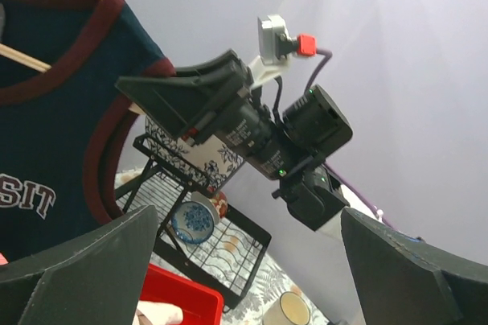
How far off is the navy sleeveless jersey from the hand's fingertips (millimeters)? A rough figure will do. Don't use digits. two hundred ninety millimetres
